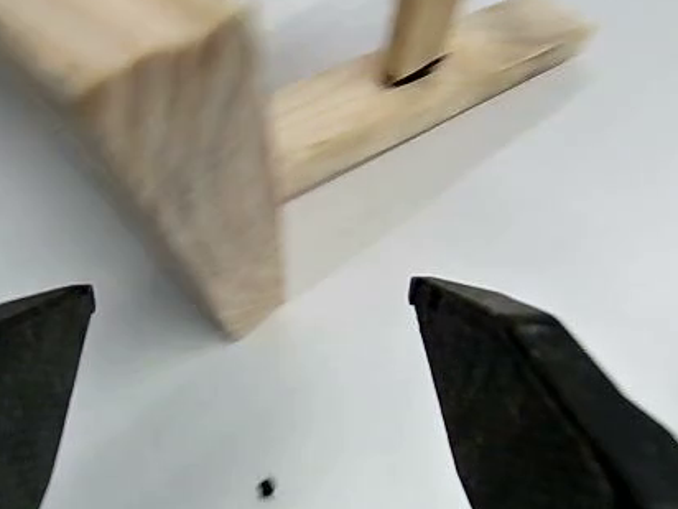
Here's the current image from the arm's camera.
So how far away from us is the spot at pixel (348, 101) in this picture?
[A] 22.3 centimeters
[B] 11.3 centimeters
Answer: [A]
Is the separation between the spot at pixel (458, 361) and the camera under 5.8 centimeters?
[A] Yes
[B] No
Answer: [B]
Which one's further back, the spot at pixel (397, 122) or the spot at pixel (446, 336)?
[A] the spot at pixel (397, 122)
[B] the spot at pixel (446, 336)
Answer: [A]
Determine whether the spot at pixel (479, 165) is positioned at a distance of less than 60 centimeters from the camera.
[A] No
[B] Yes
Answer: [B]
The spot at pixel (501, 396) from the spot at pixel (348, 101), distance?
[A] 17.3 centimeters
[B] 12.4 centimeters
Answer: [A]
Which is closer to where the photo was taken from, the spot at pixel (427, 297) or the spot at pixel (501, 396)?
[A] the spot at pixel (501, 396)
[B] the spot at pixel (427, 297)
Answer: [A]
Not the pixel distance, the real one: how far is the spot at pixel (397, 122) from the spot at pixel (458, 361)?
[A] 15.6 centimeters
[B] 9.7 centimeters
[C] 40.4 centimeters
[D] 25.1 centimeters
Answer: [A]
